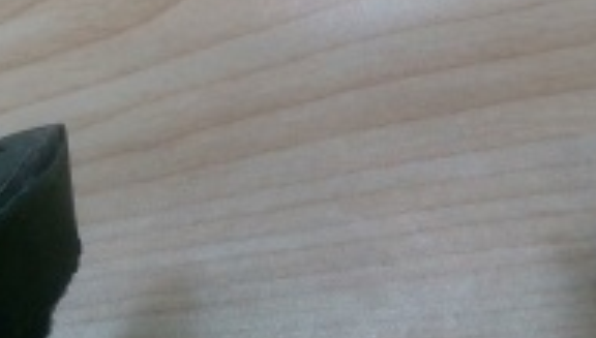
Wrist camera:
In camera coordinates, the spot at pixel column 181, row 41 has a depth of 6 inches.
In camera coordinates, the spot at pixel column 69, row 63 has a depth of 6 inches.
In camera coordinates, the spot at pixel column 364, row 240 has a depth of 5 inches.
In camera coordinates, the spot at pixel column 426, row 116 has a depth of 5 inches.
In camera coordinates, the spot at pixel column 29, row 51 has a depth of 6 inches.
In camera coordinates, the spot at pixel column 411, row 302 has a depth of 4 inches.
